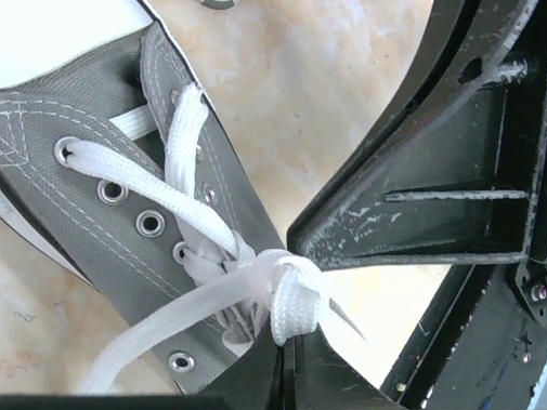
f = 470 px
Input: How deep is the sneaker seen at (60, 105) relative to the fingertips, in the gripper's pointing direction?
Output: Approximately 39mm.
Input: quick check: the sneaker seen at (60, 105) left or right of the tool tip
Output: Left, judging by the image.
